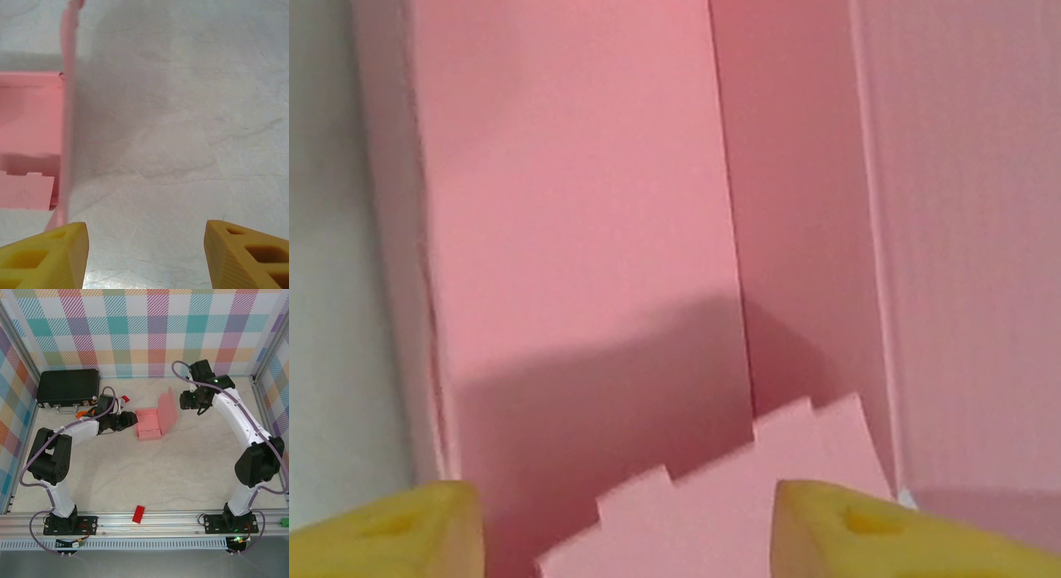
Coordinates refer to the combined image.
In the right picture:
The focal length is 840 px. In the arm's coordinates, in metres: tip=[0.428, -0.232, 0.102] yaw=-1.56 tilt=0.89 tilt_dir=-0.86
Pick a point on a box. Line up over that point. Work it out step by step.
Box: at (581, 188)
Going straight down, the gripper lands at: (324, 430)
Error right in the picture ≈ 0.058 m
Error up in the picture ≈ 0.047 m
Picture right, in the arm's axes = (cos(yaw), sin(yaw)) = (cos(-1.56), sin(-1.56)) = (0.011, -1.000)
Picture up, in the arm's axes = (-sin(yaw), cos(yaw)) = (1.000, 0.011)
Move = error right × picture right + error up × picture up = 0.058 × (0.011, -1.000) + 0.047 × (1.000, 0.011) = (0.048, -0.057) m
New position = tip + move = (0.428, -0.232) + (0.048, -0.057) = (0.476, -0.289) m
Distance to move = √(0.048² + (-0.057)²) = 0.075 m
Already lined up (within 0.02 m)? 0.075 ≥ 0.02, so no
